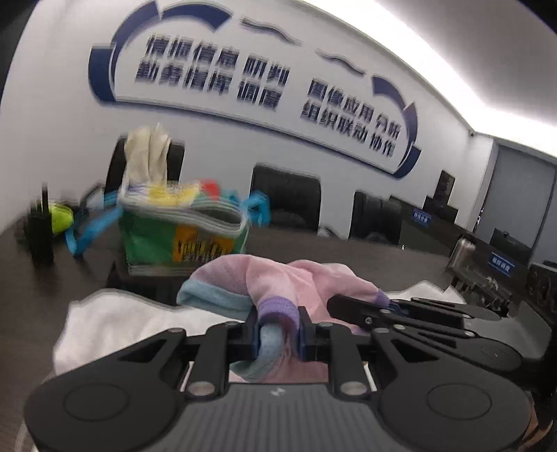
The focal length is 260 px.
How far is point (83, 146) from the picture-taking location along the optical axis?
66.91 inches

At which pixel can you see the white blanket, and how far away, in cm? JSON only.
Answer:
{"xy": [115, 320], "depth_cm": 29.1}

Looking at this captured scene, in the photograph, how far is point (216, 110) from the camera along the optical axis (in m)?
2.048

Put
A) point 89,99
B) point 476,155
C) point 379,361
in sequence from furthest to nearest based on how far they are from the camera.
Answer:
point 476,155 > point 89,99 > point 379,361

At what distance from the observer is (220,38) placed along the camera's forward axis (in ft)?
5.609

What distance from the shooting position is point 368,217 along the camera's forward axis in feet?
5.497

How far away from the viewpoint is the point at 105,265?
0.471 meters

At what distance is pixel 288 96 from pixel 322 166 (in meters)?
0.847

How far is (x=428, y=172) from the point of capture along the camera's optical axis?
10.606 feet

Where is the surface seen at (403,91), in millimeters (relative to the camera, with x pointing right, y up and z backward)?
(1575, 2017, -2524)

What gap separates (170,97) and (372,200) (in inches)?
74.65

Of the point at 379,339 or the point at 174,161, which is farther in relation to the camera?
the point at 174,161

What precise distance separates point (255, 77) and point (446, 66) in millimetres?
2497

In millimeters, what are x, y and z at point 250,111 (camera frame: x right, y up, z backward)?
(-260, 1304, -2156)

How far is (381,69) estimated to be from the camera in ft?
7.557

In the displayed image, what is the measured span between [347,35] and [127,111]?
2372 millimetres

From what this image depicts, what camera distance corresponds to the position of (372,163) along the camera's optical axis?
286.0cm

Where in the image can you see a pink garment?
[279,282]

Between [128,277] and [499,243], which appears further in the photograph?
[499,243]

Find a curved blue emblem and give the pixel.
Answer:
(200, 13)
